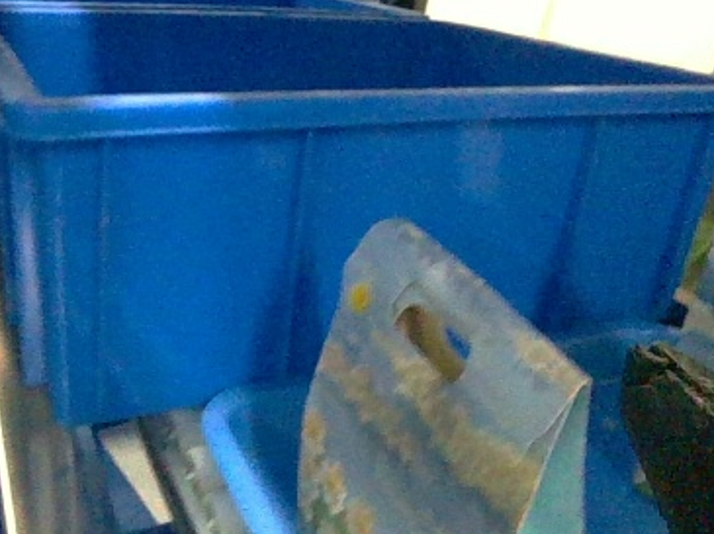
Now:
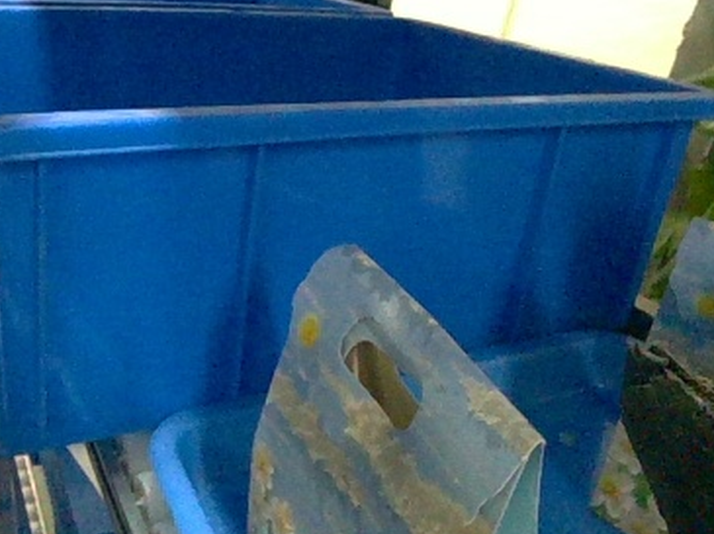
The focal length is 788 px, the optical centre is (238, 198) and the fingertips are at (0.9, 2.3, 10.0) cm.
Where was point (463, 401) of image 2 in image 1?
[510, 352]
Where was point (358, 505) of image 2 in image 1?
[409, 459]
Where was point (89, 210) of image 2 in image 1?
[148, 189]
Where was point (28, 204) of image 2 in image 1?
[92, 182]
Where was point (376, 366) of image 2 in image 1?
[424, 330]
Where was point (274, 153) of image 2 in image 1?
[321, 138]
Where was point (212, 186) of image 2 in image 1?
[263, 169]
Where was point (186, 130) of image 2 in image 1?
[240, 112]
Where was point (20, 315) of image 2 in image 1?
[82, 290]
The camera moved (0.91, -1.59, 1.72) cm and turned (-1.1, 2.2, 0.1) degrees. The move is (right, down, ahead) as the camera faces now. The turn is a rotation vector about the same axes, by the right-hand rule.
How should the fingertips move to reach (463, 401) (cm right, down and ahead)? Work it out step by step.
Match in image 1: (510, 352)
Lens distortion: small
With the camera's turn undone = (510, 352) rotated by (1.1, -2.2, -0.1) degrees = (476, 334)
Disparity in y = 334 - 401 = -67 px
Pixels from centre = 334 - 198 = 136 px
Depth = (focal length * move down - pixels from centre * move ahead) / disparity = (788 * (-1.59) - 136 * 1.72) / (-67) = (-1252.92 - 233.92) / (-67) = -1486.84 / (-67) = 22.2 cm
Right of the camera = (x - centre x) * depth / focal length = (463 - 238) * 22.2 / 788 = 6.3 cm
Down from the camera = (y - centre y) * depth / focal length = (401 - 198) * 22.2 / 788 = 5.7 cm
Offset = (right, down, depth) - fingertips = (6.3, 5.7, 22.2) - (0.9, 2.3, 10.0) = (5.4, 3.4, 12.2) cm
Would the fingertips close on that exact spot? no
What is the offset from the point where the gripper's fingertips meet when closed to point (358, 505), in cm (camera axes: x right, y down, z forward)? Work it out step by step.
Match in image 1: (409, 459)
Lens distortion: small
With the camera's turn undone = (409, 459) rotated by (1.1, -2.2, -0.1) degrees = (377, 440)
Disparity in y = 440 - 505 = -65 px
Pixels from centre = 440 - 198 = 242 px
Depth = (focal length * move down - pixels from centre * move ahead) / disparity = (788 * (-1.59) - 242 * 1.72) / (-65) = (-1252.92 - 416.24) / (-65) = -1669.16 / (-65) = 25.7 cm
Right of the camera = (x - centre x) * depth / focal length = (358 - 238) * 25.7 / 788 = 3.9 cm
Down from the camera = (y - centre y) * depth / focal length = (505 - 198) * 25.7 / 788 = 10.0 cm
Offset = (right, down, depth) - fingertips = (3.9, 10.0, 25.7) - (0.9, 2.3, 10.0) = (3.0, 7.7, 15.7) cm
Would the fingertips close on that exact spot? no
